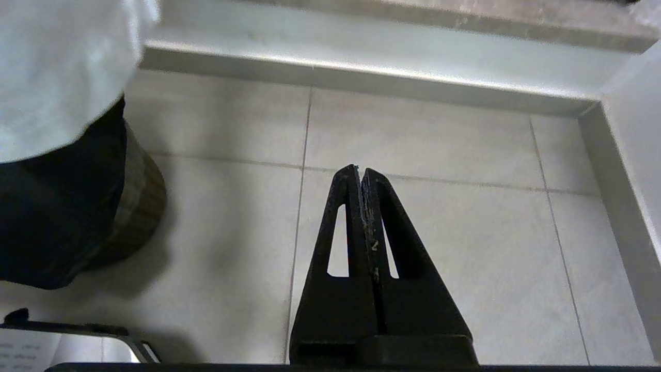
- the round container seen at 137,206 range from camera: 56 cm
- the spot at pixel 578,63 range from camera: 74 cm
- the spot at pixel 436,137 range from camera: 83 cm
